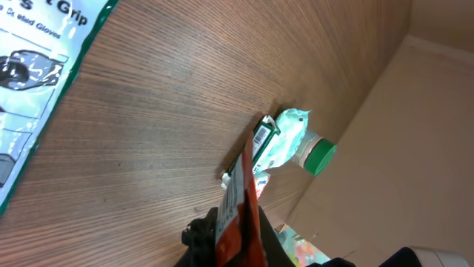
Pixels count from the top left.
* **fingertip plane to the packet at x=49, y=28:** 0.055 metres
* **gripper-frame vertical shift to the packet at x=49, y=28:** up 0.068 metres
* **lateral correction for the packet at x=49, y=28:** left
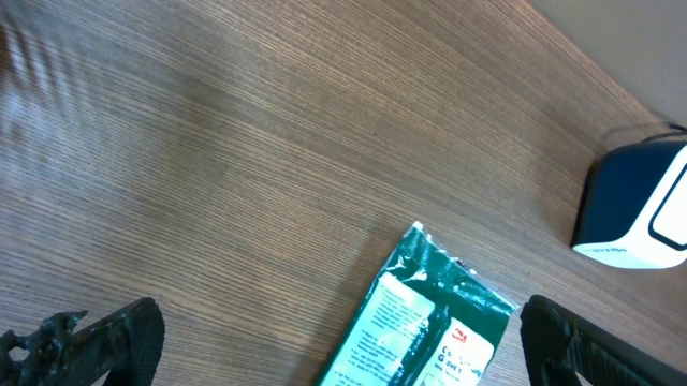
* **fingertip plane to the green package:** 0.129 metres
* **gripper-frame vertical shift to the green package:** down 0.146 metres
* **lateral correction for the green package:** right
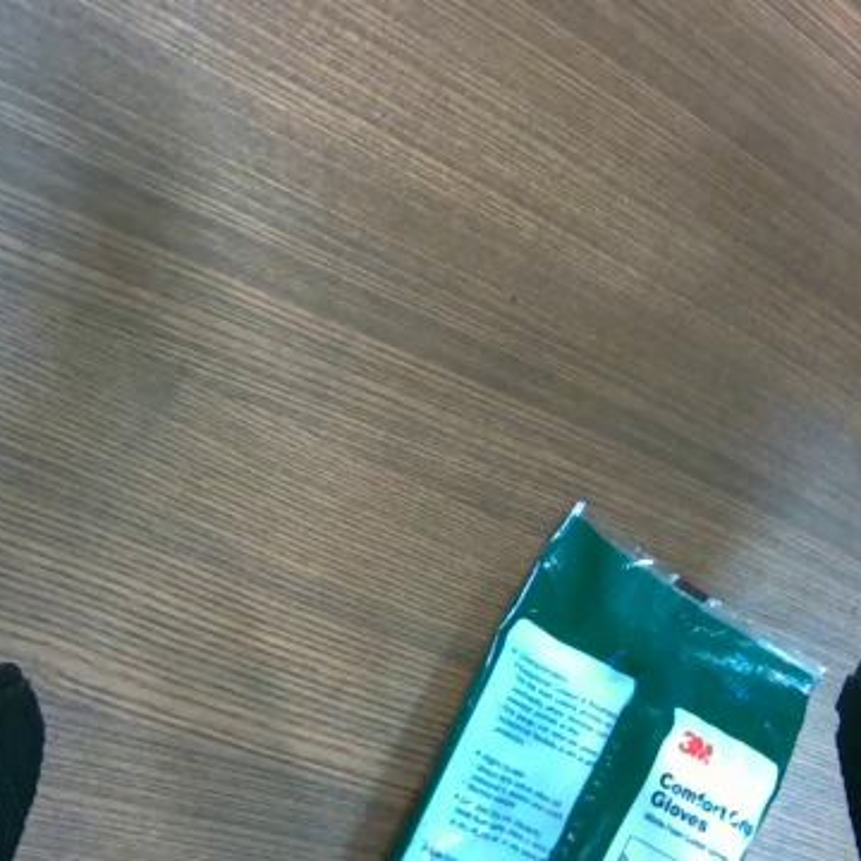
* **fingertip plane to the dark green packet:** 0.129 metres
* **gripper-frame vertical shift to the dark green packet:** down 0.142 metres
* **lateral correction for the dark green packet:** right
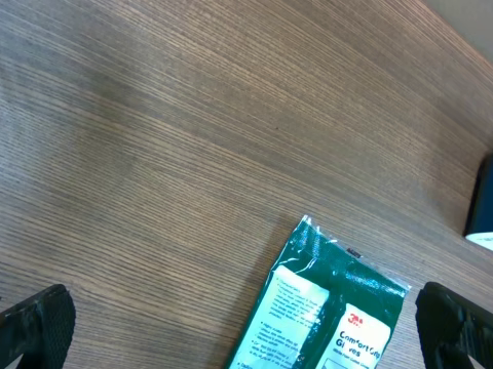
* **fingertip plane to the green package:** 0.130 metres
* **gripper-frame vertical shift to the green package:** down 0.144 metres
* **lateral correction for the green package:** right
